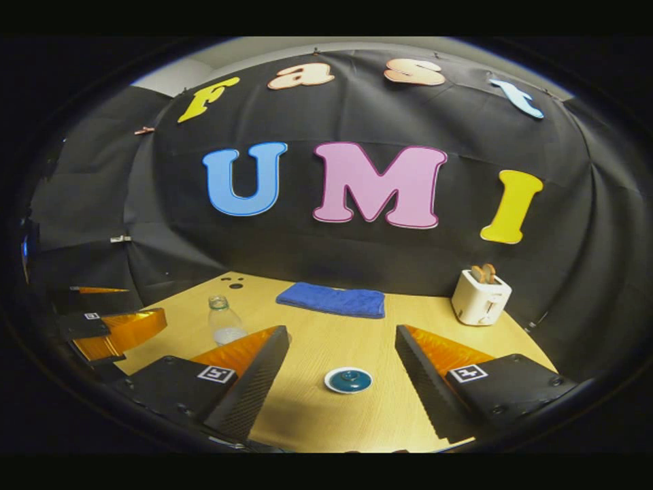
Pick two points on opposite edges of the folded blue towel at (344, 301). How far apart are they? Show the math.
Physical span: about 36.1 cm
Endpoints: (279, 294), (383, 306)
Apparent span = sqrt((383 - 279)^2 + (306 - 294)^2) = 105 px
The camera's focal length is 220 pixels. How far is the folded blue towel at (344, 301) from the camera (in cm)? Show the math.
Distance = focal length * physical span / apparent span = 220 * 36.1 / 105 = 75.6 cm
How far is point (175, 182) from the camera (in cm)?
66.2
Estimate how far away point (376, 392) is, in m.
0.338
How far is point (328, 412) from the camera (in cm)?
27.9
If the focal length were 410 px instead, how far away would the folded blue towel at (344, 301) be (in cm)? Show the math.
Distance = focal length * physical span / apparent span = 410 * 36.1 / 105 = 141.0 cm
